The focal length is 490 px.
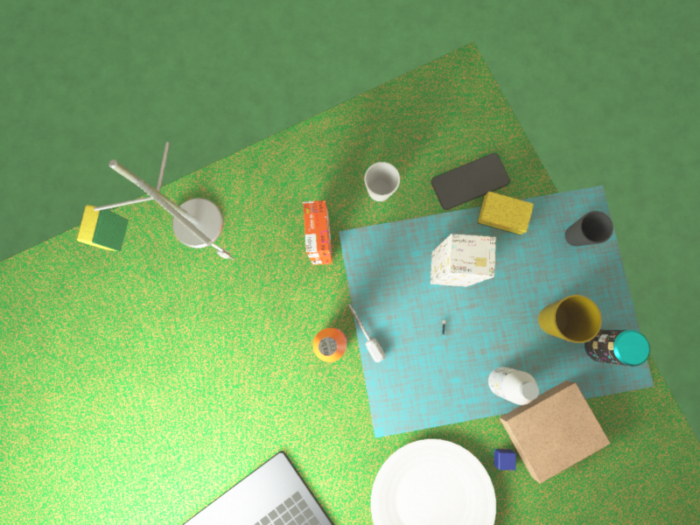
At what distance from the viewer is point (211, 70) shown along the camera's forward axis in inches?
81.76

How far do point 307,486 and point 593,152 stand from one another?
176.1cm

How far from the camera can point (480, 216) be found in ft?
3.369

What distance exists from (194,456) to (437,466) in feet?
1.595

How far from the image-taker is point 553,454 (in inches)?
37.21

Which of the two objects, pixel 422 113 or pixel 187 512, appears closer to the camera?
pixel 187 512

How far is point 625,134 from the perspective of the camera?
2040mm

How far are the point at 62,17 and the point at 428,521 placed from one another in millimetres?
2373

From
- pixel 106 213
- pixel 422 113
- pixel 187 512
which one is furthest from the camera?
pixel 422 113

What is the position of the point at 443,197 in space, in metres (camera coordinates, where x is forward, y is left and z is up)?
(1.052, -0.199, 0.139)

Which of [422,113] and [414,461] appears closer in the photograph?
[414,461]

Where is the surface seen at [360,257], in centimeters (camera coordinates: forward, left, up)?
(104.0, -2.1, 1.0)

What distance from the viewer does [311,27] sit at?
2.103 metres

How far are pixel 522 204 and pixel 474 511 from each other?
0.621 metres

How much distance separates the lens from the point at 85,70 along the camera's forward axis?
207.6 cm

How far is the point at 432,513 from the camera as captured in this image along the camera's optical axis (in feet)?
3.187

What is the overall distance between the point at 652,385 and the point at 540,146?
1271 mm

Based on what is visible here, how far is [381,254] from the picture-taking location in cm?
104.1

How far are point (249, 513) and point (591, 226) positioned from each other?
35.27 inches

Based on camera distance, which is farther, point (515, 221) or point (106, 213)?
point (515, 221)

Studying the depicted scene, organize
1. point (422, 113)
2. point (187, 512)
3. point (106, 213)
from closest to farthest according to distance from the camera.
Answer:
point (106, 213) < point (187, 512) < point (422, 113)

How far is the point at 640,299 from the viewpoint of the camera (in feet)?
6.396

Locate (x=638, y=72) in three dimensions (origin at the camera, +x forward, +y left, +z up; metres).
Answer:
(2.077, -1.215, 0.802)
